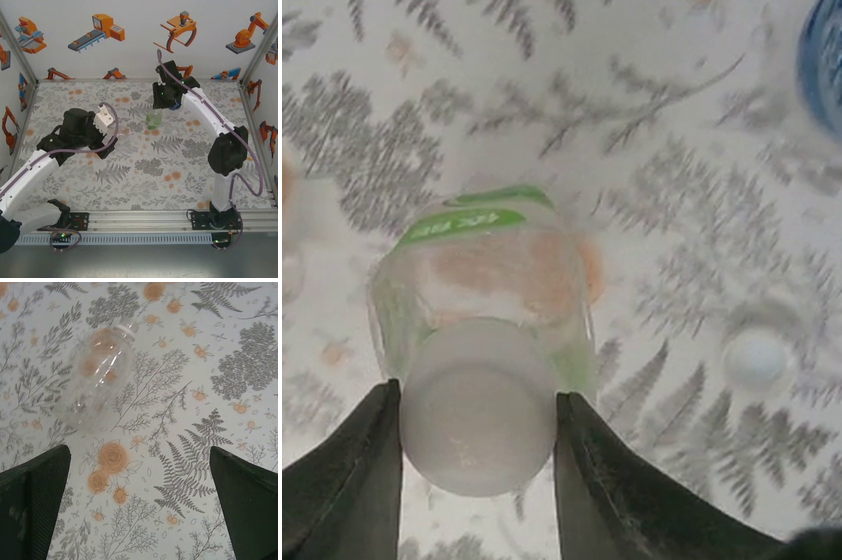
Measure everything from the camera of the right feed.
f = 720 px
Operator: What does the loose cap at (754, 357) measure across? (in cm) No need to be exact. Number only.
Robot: 3
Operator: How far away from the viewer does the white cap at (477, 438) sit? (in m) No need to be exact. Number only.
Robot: 0.14
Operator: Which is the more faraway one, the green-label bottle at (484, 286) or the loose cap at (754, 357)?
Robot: loose cap
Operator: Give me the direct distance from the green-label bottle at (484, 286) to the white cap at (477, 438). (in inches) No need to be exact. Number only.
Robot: 2
